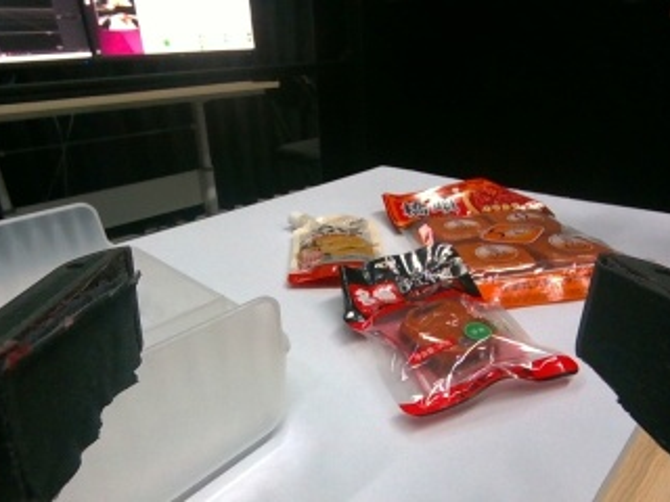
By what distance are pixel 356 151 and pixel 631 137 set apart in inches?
36.34

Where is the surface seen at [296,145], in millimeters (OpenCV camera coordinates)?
(-181, -488, 2097)

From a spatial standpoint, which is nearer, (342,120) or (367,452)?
(367,452)

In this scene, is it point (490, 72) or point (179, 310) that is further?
point (490, 72)

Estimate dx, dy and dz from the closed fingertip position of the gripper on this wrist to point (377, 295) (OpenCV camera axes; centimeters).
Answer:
(2.7, 2.6, 23.4)

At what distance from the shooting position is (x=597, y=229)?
20.13 inches

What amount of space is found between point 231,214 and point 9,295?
1.014 ft

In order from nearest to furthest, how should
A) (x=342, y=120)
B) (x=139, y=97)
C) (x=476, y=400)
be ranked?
(x=476, y=400) < (x=139, y=97) < (x=342, y=120)

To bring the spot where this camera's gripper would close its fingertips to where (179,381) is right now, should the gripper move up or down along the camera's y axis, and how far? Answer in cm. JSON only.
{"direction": "down", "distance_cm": 4.7}

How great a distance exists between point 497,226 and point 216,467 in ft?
1.155

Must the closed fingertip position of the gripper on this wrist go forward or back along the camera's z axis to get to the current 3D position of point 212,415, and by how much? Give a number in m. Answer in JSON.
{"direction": "forward", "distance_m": 0.092}

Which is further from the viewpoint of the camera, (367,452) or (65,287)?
(367,452)

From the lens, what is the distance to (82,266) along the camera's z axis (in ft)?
0.256

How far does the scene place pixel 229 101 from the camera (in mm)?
2409

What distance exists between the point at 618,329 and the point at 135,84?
4.270ft

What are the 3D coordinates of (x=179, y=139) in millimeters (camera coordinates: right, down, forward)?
(-708, -508, 2032)

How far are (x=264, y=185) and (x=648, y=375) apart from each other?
107.58 inches

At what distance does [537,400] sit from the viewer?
0.884 feet

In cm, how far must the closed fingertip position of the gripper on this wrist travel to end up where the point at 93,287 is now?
6.0

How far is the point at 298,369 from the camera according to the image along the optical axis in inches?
11.84

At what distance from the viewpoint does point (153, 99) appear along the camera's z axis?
1.227 metres

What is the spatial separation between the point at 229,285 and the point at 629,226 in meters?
0.436

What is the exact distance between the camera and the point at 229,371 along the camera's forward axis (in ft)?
0.673

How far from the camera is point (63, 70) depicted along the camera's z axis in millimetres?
1489

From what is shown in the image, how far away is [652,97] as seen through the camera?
1.007 metres

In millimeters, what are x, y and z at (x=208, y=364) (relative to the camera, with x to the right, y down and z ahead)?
(-55, 49, 195)

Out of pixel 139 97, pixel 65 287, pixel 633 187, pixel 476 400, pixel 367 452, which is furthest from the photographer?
pixel 139 97
